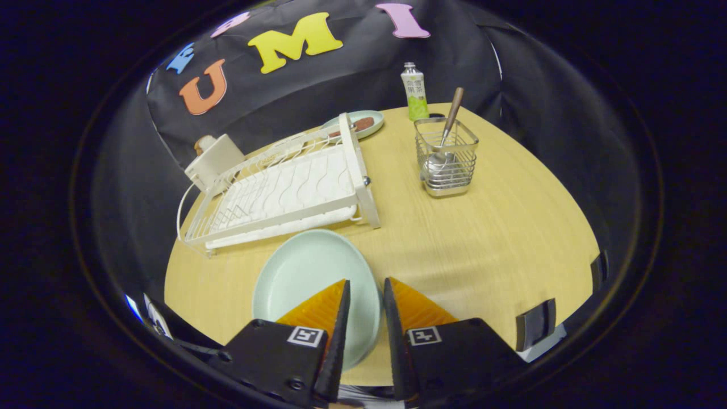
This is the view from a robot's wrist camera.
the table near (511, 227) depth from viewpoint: 0.203 metres
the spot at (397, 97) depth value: 0.622 metres
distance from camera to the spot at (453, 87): 0.561 metres
